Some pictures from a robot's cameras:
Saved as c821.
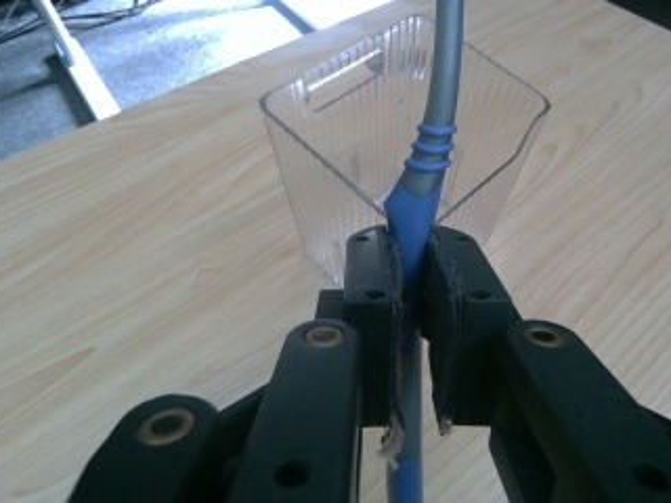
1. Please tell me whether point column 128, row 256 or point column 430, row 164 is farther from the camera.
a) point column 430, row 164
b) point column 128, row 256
b)
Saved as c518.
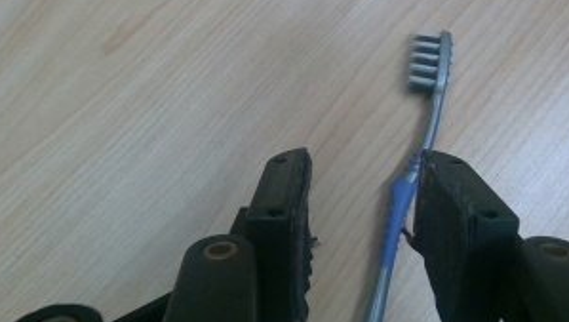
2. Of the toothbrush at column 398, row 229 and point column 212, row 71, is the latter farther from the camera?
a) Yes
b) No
a)
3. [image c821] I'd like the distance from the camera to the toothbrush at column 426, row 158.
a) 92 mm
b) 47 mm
a)
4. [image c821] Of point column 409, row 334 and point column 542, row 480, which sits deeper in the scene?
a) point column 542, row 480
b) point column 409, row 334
b)
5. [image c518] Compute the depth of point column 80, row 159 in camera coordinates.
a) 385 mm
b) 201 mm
b)
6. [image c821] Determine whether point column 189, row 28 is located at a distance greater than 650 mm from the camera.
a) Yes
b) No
a)
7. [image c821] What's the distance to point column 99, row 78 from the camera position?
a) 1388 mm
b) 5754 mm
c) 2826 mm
a)
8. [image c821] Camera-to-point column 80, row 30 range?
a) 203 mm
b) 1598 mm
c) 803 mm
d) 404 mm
b)
